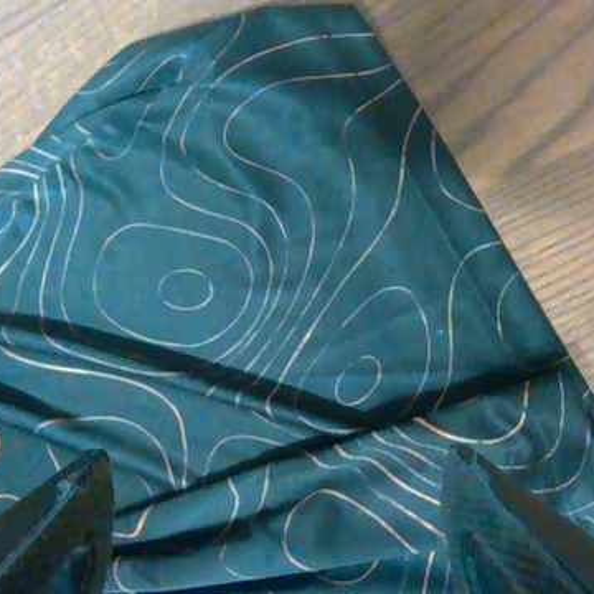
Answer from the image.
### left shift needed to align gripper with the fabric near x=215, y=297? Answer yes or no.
yes

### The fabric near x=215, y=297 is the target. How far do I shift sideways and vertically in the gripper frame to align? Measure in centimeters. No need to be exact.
left 3 centimeters, then down 4 centimeters

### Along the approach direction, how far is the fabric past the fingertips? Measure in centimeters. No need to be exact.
16 centimeters

